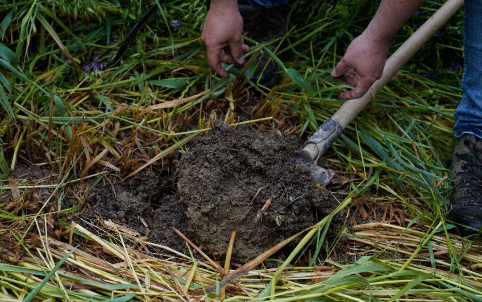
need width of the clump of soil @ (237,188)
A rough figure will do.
Somewhere near 10 inches.

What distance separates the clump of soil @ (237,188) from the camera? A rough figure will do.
Depth: 29 inches.

